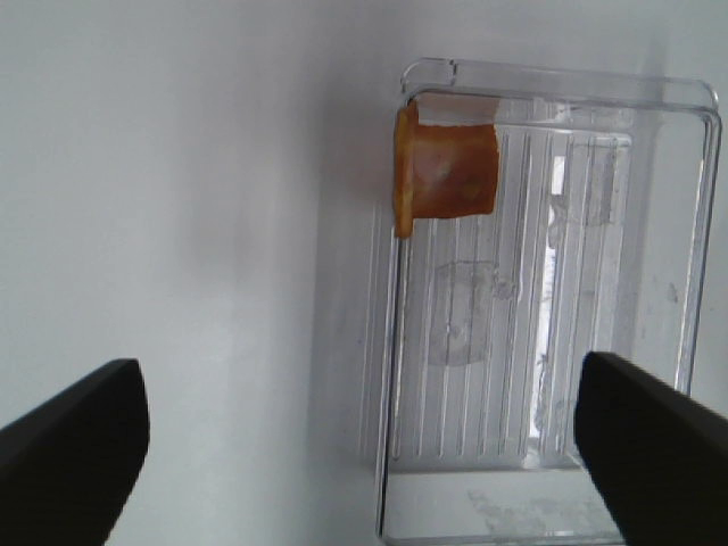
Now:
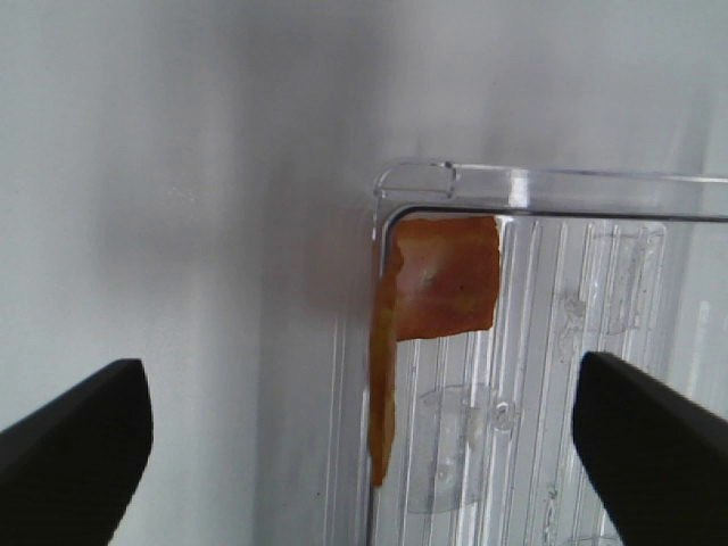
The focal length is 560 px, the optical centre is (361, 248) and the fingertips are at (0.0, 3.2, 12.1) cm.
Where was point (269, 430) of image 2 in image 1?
[323, 288]
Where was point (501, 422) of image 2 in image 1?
[501, 295]
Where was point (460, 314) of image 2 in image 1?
[467, 200]
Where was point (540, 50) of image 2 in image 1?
out of view
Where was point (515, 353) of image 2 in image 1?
[512, 238]
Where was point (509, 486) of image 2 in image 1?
[508, 348]
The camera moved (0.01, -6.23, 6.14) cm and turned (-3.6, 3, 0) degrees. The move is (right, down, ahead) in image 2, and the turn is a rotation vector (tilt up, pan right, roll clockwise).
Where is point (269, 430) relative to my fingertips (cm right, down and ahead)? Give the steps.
Same point in image 1: (323, 288)
Lens distortion: small
With the camera's turn undone = (323, 288) rotated by (3.6, -3, 0) degrees = (294, 253)
Shift in y = 253 - 430 = -177 px
Pixels from centre = 253 - 248 = 5 px
Depth = (focal length * move down - pixels from centre * move ahead) / shift = (560 * (-6.23) - 5 * 6.14) / (-177) = (-3488.8 - 30.7) / (-177) = -3519.5 / (-177) = 19.9 cm
Right of the camera = (x - centre x) * depth / focal length = (269 - 361) * 19.9 / 560 = -3.3 cm
Down from the camera = (y - centre y) * depth / focal length = (430 - 248) * 19.9 / 560 = 6.5 cm
From the fingertips = (right, down, depth) - fingertips = (-3.3, 6.5, 19.9) - (0.0, 3.2, 12.1) = (-3.3, 3.3, 7.8) cm
Would closing now pinch that exact spot? no
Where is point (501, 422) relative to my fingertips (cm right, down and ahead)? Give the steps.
Same point in image 1: (501, 295)
Lens distortion: small
With the camera's turn undone = (501, 295) rotated by (3.6, -3, 0) degrees = (470, 259)
Shift in y = 259 - 422 = -163 px
Pixels from centre = 259 - 248 = 11 px
Depth = (focal length * move down - pixels from centre * move ahead) / shift = (560 * (-6.23) - 11 * 6.14) / (-163) = (-3488.8 - 67.54) / (-163) = -3556.34 / (-163) = 21.8 cm
Right of the camera = (x - centre x) * depth / focal length = (501 - 361) * 21.8 / 560 = 5.5 cm
Down from the camera = (y - centre y) * depth / focal length = (422 - 248) * 21.8 / 560 = 6.8 cm
From the fingertips = (right, down, depth) - fingertips = (5.5, 6.8, 21.8) - (0.0, 3.2, 12.1) = (5.5, 3.6, 9.7) cm
Would closing now pinch that exact spot? no
